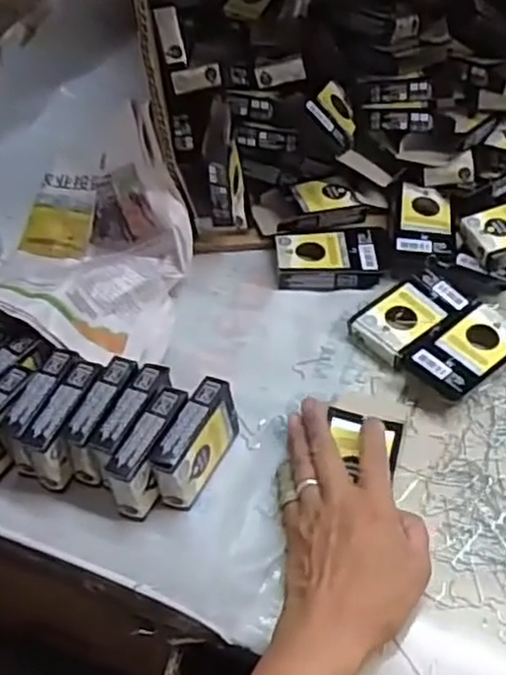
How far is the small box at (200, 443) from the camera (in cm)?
47.5
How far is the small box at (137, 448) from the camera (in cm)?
46.9
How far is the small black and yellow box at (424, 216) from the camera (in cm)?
64.0
